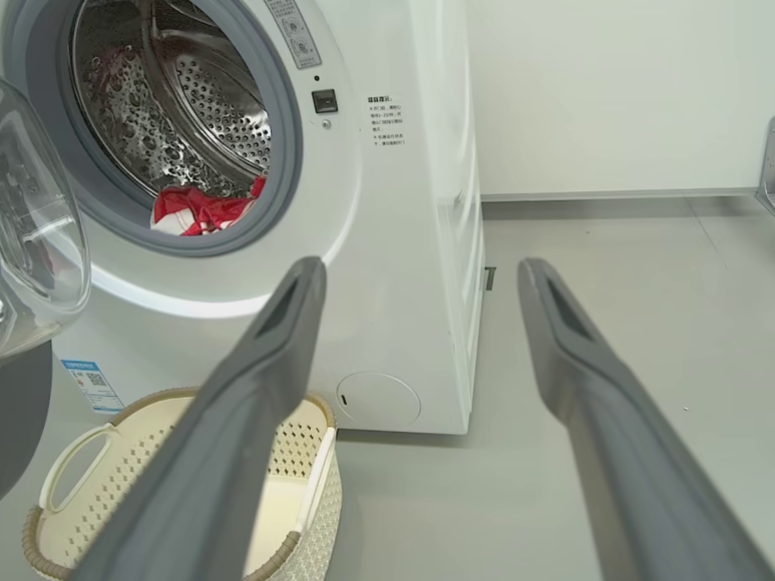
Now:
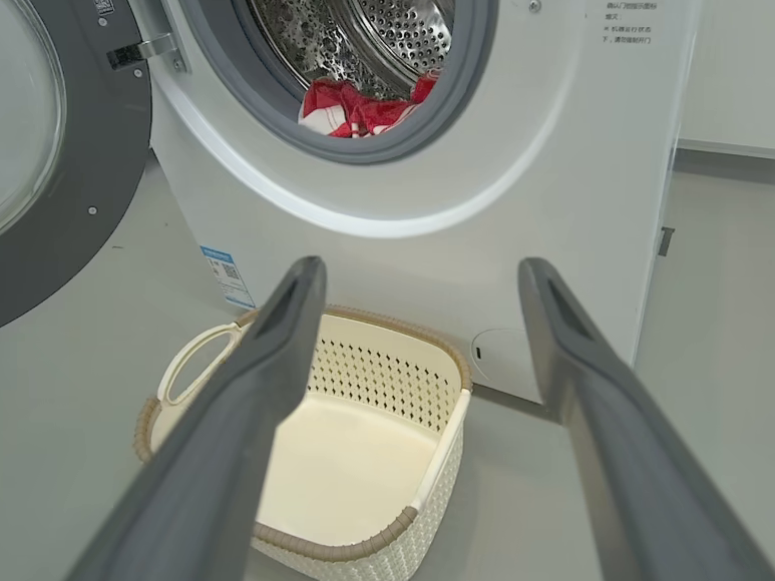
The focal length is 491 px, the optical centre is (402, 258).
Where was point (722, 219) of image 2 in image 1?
[532, 254]
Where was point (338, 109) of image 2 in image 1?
[186, 212]
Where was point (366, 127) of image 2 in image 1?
[213, 224]
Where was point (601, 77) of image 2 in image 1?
[380, 170]
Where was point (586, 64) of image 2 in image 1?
[368, 162]
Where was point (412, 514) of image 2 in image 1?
[296, 537]
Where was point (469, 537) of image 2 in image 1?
[360, 562]
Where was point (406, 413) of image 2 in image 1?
[290, 469]
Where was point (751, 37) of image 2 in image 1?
[520, 113]
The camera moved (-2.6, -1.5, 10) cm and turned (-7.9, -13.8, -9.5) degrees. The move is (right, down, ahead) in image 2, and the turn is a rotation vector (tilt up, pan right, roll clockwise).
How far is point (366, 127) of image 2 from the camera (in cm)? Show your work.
Same point in image 1: (213, 224)
Lens distortion: small
Corrected for the turn = (213, 224) rotated by (7.9, 13.8, 9.5) degrees = (350, 139)
Parallax in x = 350 − 366 = -16 px
Pixels from centre = 350 − 402 = -52 px
Depth = (focal length × move right − pixels from centre × move ahead) ÷ parallax = (491 × (-2.6) − (-52) × 10) ÷ (-16) = (-1276.6 − (-520)) ÷ (-16) = -756.6 ÷ (-16) = 47.3 cm
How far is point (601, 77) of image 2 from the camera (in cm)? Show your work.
Same point in image 1: (380, 170)
Lens distortion: small
Corrected for the turn = (380, 170) rotated by (7.9, 13.8, 9.5) degrees = (522, 103)
Parallax in x = 522 − 601 = -79 px
Pixels from centre = 522 − 402 = 120 px
Depth = (focal length × move right − pixels from centre × move ahead) ÷ parallax = (491 × (-2.6) − 120 × 10) ÷ (-79) = (-1276.6 − 1200) ÷ (-79) = -2476.6 ÷ (-79) = 31.3 cm
